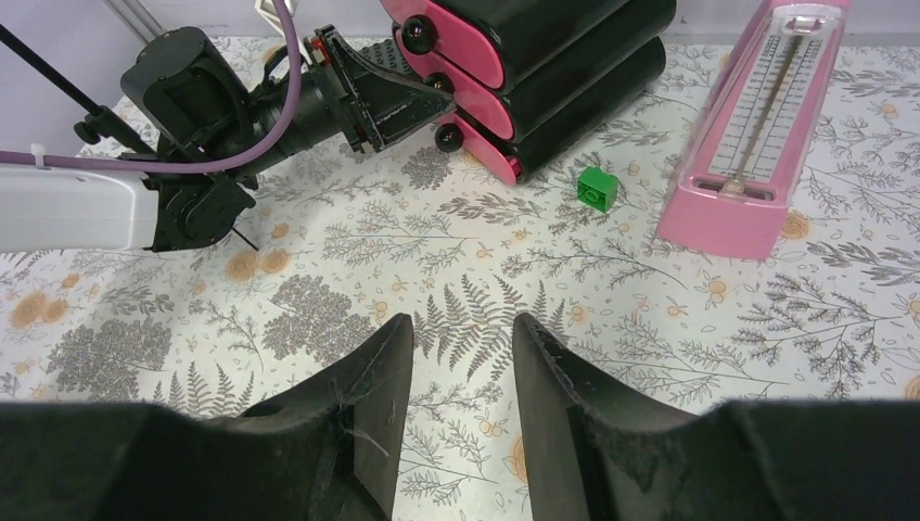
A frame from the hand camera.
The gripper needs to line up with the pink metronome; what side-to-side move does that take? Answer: 8.0 inches to the right
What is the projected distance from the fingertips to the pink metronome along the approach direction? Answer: Roughly 7.6 inches
